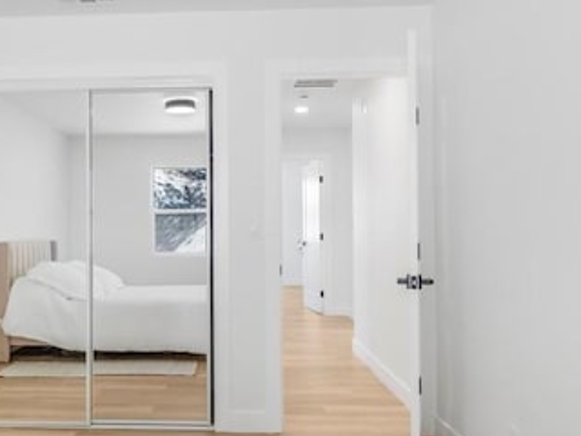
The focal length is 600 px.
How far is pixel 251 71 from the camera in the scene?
3629mm

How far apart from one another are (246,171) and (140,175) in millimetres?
660

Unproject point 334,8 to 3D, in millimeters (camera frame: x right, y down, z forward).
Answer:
(243, -1241, 3648)

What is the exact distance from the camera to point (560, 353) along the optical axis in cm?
236

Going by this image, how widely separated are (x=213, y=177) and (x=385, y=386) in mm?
2195

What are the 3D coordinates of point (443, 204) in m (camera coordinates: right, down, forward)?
(0.84, -0.07, 3.56)

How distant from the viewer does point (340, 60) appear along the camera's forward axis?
3.66m

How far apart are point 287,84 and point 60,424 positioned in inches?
137

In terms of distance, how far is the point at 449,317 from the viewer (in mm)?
3467

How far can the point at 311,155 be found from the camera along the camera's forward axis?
832 cm

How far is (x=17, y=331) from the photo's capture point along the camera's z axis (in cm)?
353

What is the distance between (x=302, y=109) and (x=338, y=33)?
10.5 feet

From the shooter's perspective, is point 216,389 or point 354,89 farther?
point 354,89

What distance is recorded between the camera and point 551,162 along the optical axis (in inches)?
94.9

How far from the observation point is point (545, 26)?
2.44 m

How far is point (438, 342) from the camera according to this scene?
363 cm

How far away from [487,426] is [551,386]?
652mm

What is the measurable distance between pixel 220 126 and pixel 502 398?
2.06 metres

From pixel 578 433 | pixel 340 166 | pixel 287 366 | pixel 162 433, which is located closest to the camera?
pixel 578 433

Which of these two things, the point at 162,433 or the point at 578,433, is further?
the point at 162,433

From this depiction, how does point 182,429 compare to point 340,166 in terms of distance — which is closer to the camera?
point 182,429

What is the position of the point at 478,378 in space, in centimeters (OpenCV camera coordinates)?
(89, 78, 308)

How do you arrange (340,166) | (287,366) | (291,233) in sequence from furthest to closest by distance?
(291,233)
(340,166)
(287,366)
